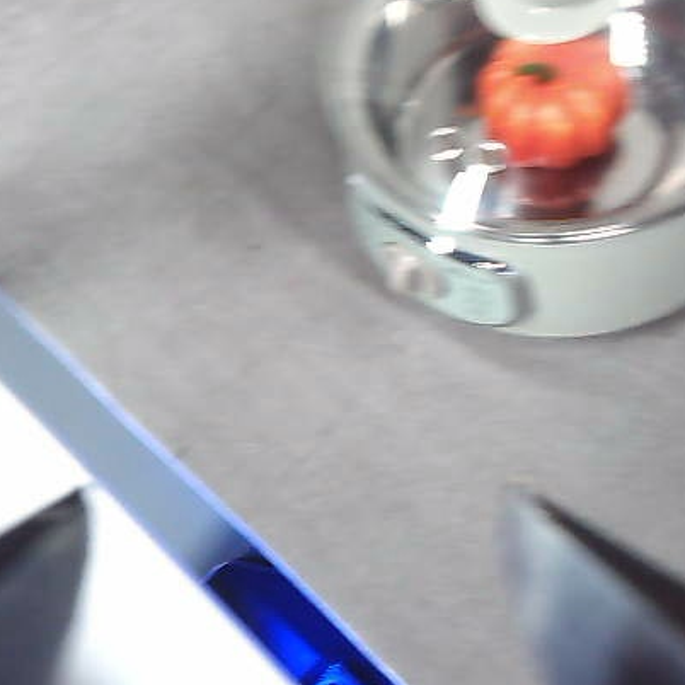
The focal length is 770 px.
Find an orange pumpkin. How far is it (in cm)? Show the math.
Location: (551, 101)
Edges: (480, 106), (628, 100)
Apparent size = √((628 - 480)² + (106 - 100)²) = 148 px
Actual size ≈ 7.7 cm
Distance = focal length · actual size / apparent size = 770 · 7.7 / 148 = 40.1 cm
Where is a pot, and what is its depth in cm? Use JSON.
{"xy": [592, 246], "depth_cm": 34.9}
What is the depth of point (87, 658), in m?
0.475
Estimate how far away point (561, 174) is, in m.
0.448
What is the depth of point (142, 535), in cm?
49.4
